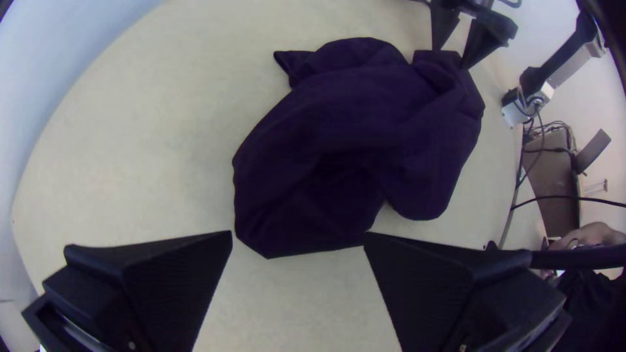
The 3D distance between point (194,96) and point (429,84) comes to 27.6 centimeters.
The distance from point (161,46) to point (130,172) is 19.7 centimeters.
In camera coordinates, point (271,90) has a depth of 25.8 centimeters.
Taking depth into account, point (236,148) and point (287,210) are 9.6 centimeters apart.
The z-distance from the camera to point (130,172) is 21.9 centimeters.
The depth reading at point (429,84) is 20.1 centimeters.
